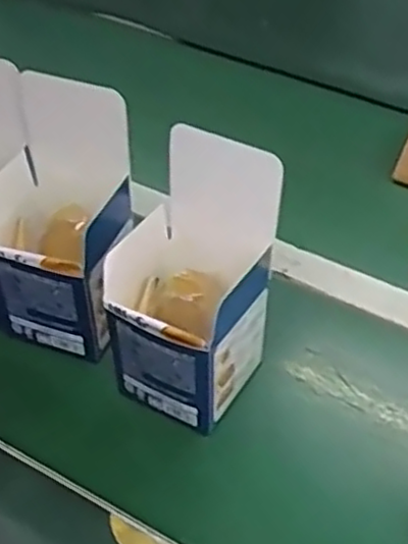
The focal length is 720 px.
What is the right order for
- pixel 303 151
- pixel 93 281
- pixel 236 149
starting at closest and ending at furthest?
pixel 236 149 < pixel 93 281 < pixel 303 151

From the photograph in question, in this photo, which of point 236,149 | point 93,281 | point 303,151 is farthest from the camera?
point 303,151

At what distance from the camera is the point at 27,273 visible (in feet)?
1.68

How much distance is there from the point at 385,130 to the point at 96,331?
2.147ft

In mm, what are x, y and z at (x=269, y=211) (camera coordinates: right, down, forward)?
(42, -38, 468)

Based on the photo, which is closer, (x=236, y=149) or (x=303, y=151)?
(x=236, y=149)

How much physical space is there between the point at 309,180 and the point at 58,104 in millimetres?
623

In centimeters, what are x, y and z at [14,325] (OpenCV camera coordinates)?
(-14.8, 4.3, 56.8)

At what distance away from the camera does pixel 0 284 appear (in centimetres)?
53.6

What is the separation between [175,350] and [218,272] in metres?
0.07

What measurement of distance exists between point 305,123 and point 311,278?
0.47m

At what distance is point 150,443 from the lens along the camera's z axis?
20.41 inches

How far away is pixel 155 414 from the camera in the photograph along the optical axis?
52.2 centimetres

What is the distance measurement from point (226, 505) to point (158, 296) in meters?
0.16

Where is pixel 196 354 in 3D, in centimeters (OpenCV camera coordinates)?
(-0.5, 5.2, 45.5)

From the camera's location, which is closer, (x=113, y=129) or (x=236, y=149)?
(x=236, y=149)

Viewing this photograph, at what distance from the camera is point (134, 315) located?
1.546ft

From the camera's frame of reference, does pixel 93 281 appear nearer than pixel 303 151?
Yes

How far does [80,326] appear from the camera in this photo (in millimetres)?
544

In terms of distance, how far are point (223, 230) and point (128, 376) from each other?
0.413 feet

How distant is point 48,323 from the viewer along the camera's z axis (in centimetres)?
54.9

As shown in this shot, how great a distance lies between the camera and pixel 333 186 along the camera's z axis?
1105mm

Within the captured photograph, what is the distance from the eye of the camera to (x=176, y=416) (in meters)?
0.51
